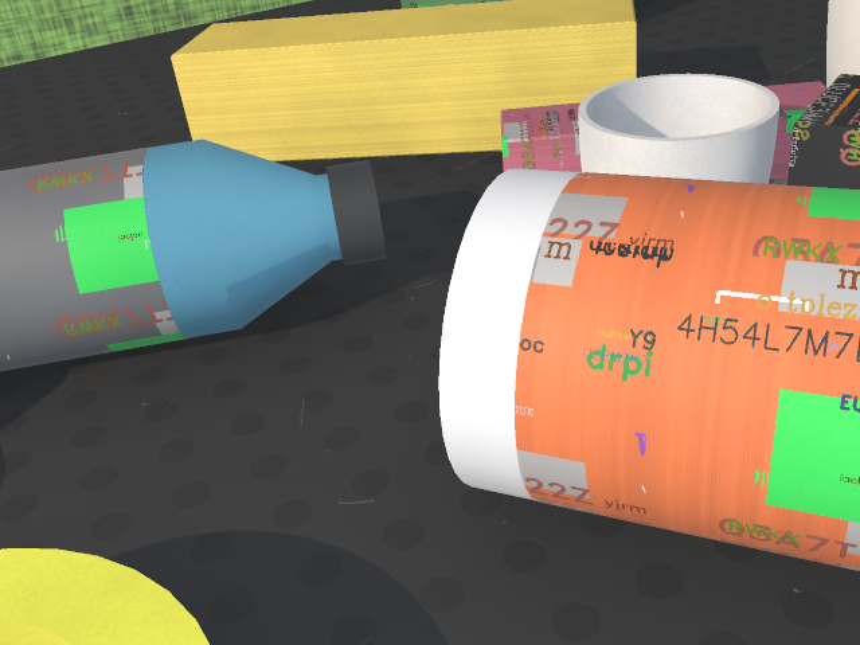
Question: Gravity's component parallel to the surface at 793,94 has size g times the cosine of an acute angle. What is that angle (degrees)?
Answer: 90

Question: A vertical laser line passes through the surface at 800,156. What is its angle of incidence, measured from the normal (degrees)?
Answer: 90

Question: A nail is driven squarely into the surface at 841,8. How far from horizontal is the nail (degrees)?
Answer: 3

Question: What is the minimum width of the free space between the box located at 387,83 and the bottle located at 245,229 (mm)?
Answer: 99

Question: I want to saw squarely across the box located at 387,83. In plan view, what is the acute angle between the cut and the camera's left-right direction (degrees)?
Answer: 77

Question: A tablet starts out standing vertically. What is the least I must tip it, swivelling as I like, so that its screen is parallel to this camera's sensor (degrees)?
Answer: 32

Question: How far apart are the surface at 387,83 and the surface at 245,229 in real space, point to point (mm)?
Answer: 145

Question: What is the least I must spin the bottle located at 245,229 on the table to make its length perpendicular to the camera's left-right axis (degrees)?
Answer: 85

